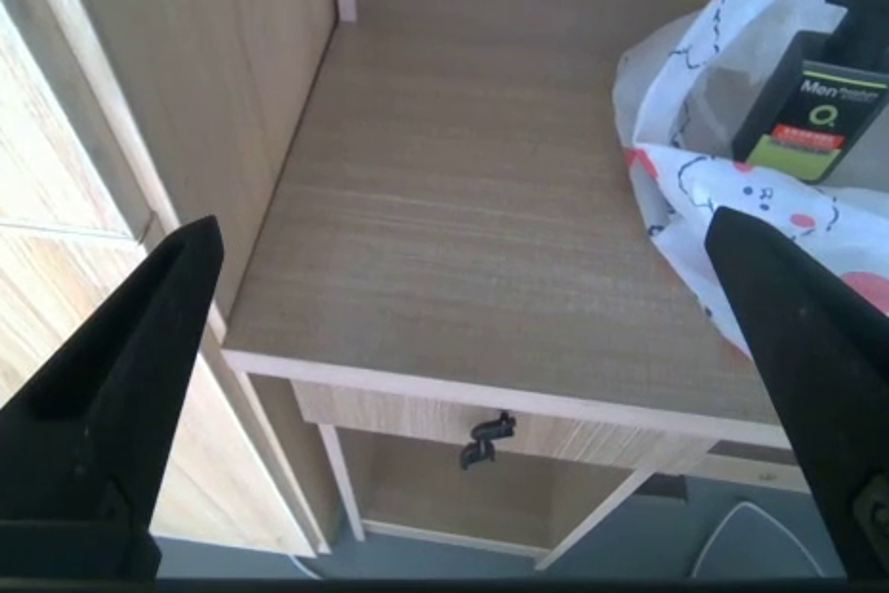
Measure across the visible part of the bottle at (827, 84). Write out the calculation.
Actual size ≈ 7.0 cm
Edges: (782, 54), (876, 117)
Size in pixels = √((876 − 782)² + (117 − 54)²) = 113 px
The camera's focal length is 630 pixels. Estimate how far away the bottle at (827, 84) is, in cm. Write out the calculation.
Distance = focal length × actual size ÷ size in pixels = 630 × 7.0 ÷ 113 = 39.0 cm
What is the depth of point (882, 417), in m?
0.082
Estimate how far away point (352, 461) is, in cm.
69.7
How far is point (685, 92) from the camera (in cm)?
40.4
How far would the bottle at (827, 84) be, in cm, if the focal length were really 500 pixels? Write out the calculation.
Distance = focal length × actual size ÷ size in pixels = 500 × 7.0 ÷ 113 = 31.0 cm
